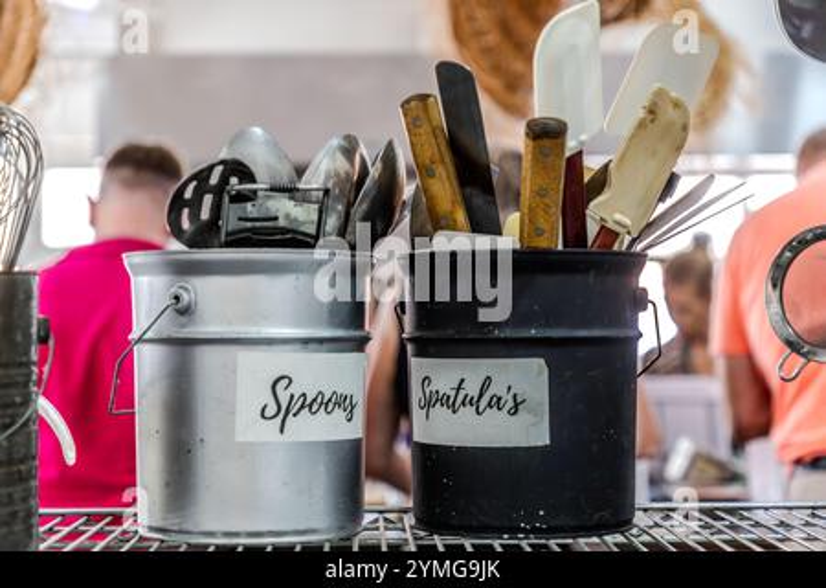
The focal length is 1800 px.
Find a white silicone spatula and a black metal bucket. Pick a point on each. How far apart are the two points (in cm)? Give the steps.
White silicone spatula: pixel (663, 70), depth ~ 139.6 cm
Black metal bucket: pixel (549, 383), depth ~ 129.1 cm
Gap across the image ~ 25.5 cm
Depth gap = 139.6 - 129.1 = 10.5 cm
Straight-line distance = sqrt(gap across the image**2 + depth gap**2) = sqrt(25.5**2 + 10.5**2) = 27.6 cm
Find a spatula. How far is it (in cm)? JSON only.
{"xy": [468, 146], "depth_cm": 131.8}
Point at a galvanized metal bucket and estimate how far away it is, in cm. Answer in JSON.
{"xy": [248, 394], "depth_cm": 125.9}
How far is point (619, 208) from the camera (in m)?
1.301
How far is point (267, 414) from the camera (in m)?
1.261
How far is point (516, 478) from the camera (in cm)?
128.5
